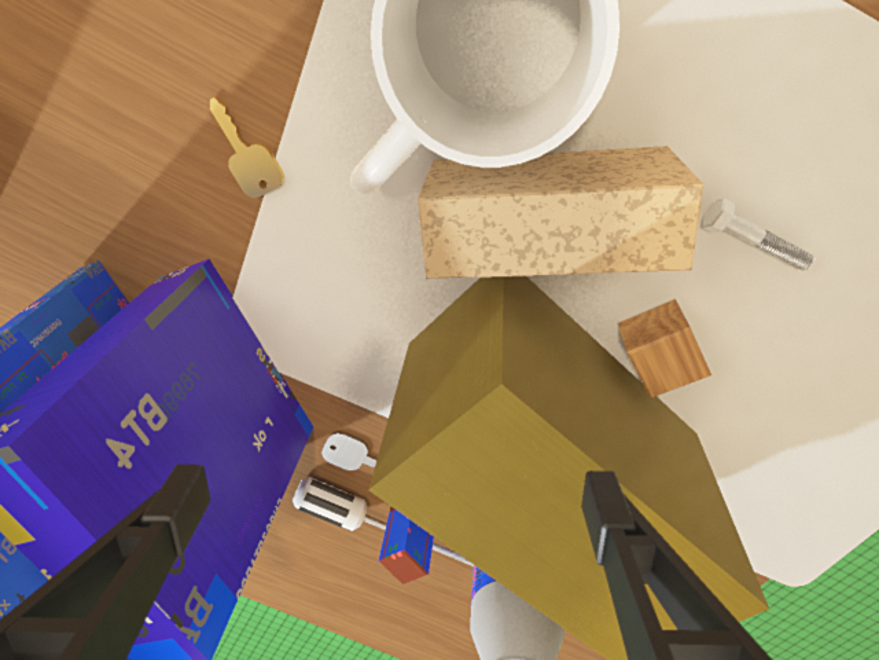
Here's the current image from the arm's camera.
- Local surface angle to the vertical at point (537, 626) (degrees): 22
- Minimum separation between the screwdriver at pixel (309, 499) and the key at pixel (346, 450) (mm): 14
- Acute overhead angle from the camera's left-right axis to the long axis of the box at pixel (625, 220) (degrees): 5
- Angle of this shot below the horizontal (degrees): 59
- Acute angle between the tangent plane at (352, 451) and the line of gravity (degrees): 90
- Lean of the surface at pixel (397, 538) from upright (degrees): 0
